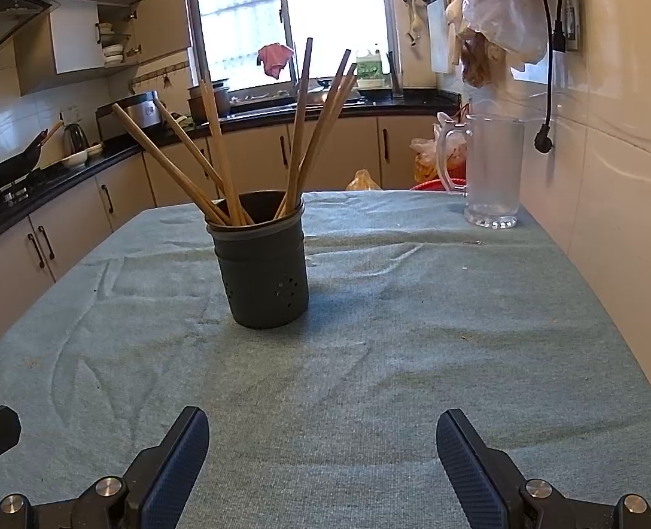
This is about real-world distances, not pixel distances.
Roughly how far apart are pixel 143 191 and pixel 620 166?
1749mm

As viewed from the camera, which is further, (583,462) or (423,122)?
(423,122)

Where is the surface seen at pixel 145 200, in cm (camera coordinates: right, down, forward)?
(-84.9, -32.5, 159.2)

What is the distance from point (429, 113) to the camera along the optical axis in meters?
1.333

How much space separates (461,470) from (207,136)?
1.645 m

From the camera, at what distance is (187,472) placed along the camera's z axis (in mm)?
86

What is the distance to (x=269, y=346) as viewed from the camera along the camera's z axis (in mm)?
292

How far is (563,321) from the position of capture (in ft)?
0.921

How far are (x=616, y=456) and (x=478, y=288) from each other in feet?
0.686

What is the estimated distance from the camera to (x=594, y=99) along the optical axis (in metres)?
0.412

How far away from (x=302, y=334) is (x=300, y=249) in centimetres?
7.1

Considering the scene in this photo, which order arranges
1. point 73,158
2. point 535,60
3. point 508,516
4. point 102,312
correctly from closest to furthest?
1. point 508,516
2. point 102,312
3. point 535,60
4. point 73,158

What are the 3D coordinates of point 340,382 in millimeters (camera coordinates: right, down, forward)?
(11, 83, 251)

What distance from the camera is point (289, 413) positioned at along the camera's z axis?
229 mm

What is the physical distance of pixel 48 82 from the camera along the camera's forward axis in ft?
4.062

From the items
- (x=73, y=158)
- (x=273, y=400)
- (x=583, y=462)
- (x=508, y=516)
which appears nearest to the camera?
(x=508, y=516)

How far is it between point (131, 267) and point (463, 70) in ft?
3.287

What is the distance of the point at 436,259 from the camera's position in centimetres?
39.4

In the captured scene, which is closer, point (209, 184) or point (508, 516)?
point (508, 516)

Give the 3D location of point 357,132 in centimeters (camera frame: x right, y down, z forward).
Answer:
(12.8, -53.7, 142.2)

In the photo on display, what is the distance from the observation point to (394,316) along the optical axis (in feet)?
1.027

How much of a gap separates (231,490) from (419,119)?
1.439 m

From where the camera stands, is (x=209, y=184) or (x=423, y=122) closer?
(x=423, y=122)
